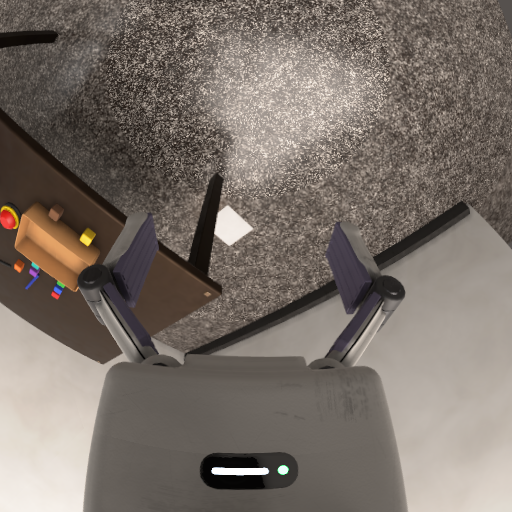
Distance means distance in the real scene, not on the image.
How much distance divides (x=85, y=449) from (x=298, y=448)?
2127 millimetres

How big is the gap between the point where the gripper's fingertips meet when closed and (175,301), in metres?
0.611

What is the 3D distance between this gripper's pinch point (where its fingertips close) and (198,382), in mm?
94

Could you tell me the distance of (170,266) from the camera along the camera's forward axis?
0.597m

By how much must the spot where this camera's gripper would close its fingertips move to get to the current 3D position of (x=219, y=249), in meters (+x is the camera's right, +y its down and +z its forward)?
(-0.214, -0.027, 1.396)

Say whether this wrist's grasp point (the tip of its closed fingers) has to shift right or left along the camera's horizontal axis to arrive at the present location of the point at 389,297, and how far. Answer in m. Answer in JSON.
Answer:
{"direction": "right", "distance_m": 0.060}

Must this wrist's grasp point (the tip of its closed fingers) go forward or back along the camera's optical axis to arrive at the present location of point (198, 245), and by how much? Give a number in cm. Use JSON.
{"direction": "forward", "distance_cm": 64.4}

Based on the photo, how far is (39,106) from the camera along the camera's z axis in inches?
32.56

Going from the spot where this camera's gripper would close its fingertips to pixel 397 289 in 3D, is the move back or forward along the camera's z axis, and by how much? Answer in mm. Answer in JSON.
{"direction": "back", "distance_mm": 42}

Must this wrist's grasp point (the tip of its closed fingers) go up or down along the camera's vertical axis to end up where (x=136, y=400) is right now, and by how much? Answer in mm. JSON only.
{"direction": "down", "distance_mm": 44}

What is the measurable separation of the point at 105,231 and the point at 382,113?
4.053ft

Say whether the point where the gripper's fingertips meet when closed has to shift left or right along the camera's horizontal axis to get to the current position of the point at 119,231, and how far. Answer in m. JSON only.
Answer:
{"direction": "left", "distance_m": 0.303}

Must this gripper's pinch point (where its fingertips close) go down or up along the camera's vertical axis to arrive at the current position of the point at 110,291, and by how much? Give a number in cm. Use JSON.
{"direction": "down", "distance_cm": 2.5}

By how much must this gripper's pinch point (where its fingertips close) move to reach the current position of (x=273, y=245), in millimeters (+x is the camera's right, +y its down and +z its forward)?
(111, -51, 1388)

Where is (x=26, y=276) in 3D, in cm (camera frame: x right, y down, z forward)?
(-77.6, 6.9, 61.3)

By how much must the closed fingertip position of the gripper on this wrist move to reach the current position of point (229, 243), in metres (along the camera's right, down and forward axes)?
(-0.150, -0.061, 1.361)

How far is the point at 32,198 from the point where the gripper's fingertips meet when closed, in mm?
624

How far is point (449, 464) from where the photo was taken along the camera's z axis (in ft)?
2.073

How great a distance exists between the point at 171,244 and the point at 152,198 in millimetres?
327

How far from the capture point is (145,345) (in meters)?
0.075
